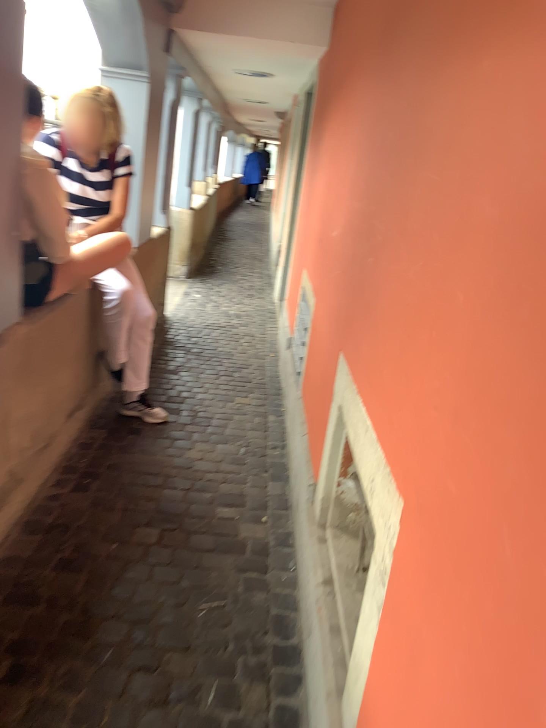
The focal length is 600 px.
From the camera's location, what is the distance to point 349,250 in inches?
71.7

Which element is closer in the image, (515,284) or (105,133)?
(515,284)

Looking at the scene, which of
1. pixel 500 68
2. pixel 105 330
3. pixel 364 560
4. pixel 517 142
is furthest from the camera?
pixel 105 330

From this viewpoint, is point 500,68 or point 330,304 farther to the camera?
point 330,304

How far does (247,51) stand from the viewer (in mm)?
4137

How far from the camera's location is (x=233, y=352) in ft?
14.1

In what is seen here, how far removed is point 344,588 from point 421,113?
1161mm

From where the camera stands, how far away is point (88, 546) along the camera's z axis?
205 cm

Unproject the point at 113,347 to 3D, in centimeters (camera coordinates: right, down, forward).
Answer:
(-78, -4, 297)

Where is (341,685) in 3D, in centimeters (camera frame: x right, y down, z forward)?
(16, 78, 142)

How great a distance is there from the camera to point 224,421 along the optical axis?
317 cm

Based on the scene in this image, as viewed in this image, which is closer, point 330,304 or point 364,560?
point 364,560

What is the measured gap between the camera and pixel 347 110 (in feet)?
7.46

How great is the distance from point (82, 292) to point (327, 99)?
4.77 ft

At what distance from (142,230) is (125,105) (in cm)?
74

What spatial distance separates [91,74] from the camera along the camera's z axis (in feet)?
8.07

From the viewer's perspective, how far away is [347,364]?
1637 millimetres

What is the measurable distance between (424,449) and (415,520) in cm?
11

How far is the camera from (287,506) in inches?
95.2

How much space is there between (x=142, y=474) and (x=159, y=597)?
76 cm

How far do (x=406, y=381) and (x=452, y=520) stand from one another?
0.34 meters

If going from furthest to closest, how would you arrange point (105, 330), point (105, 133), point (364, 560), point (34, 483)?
point (105, 330) > point (105, 133) > point (34, 483) > point (364, 560)

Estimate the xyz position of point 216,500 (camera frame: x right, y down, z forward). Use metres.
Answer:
(-0.22, 0.58, 2.42)
